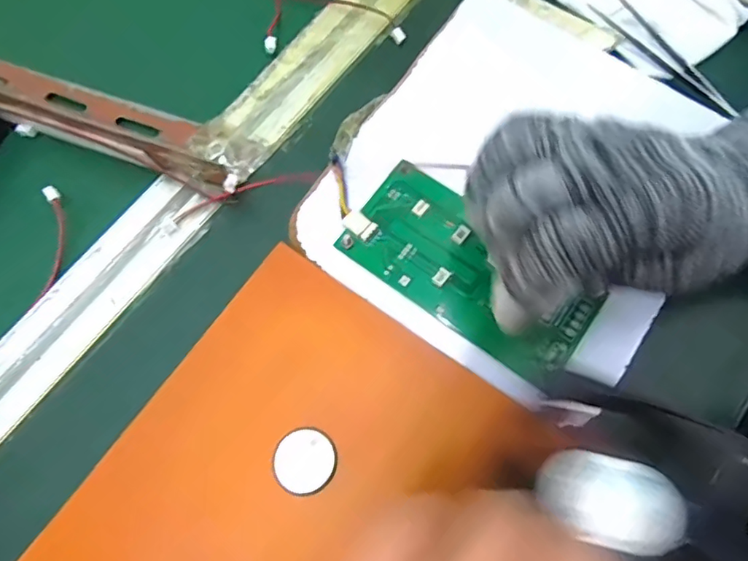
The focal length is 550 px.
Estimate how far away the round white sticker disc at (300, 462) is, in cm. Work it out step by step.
Endpoints: (304, 427), (304, 497)
True span ≈ 3.3 cm
Span in the image = 497 - 427 = 70 px
Distance from the camera = focal length × true span / span in the image = 550 × 3.3 / 70 = 25.9 cm
